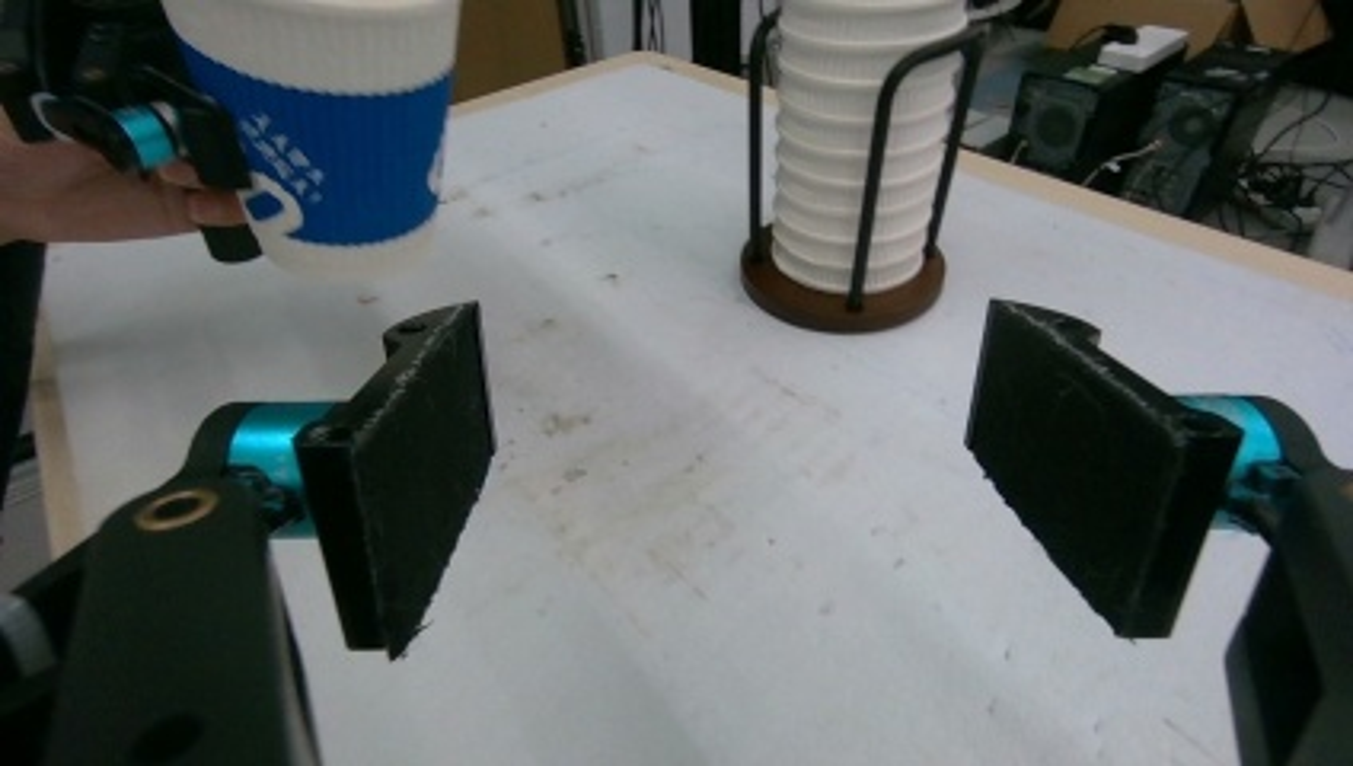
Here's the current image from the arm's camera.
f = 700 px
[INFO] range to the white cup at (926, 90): 11 in.
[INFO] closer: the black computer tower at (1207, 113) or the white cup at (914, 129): The white cup.
